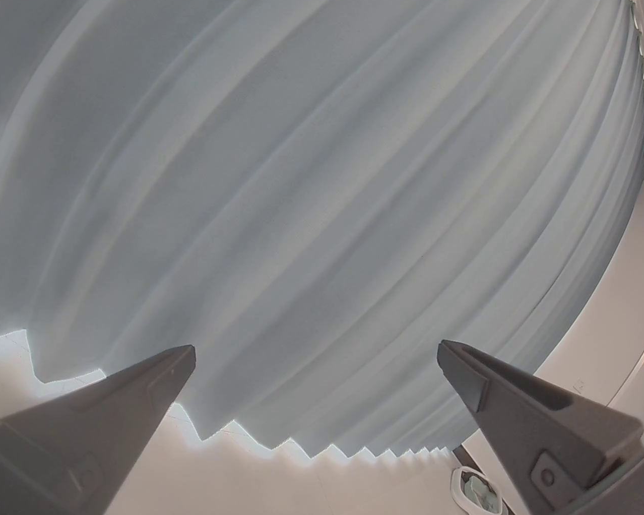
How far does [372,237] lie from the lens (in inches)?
19.47

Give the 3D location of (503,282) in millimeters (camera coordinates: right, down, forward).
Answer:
(513, 84, 660)

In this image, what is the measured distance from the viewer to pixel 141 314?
439 millimetres

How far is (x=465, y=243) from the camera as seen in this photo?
53.1cm

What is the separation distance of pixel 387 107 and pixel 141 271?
1.496 feet

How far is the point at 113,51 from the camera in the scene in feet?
0.64

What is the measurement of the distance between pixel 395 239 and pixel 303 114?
0.28 m

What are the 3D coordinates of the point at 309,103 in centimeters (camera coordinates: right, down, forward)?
(-1.8, -22.3, 33.7)

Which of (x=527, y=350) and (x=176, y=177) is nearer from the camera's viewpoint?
(x=176, y=177)

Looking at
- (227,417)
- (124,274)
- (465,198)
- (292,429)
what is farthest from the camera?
(292,429)

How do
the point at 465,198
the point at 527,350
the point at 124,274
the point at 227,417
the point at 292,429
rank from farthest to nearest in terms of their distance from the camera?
1. the point at 527,350
2. the point at 292,429
3. the point at 227,417
4. the point at 465,198
5. the point at 124,274

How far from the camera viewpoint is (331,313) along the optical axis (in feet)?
1.68

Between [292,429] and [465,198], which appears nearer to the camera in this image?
[465,198]

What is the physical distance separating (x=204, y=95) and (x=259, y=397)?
0.57 m

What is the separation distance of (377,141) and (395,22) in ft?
0.67

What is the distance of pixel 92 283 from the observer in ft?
0.96

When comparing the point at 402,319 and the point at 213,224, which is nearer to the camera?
the point at 213,224

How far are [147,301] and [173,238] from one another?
0.16 meters

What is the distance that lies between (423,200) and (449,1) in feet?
1.19

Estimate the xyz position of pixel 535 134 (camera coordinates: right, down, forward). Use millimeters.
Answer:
(511, -270, 467)

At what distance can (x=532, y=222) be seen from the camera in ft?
1.94

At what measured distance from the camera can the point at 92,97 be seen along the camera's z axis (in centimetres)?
21.7

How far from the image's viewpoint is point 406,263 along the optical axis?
19.35 inches
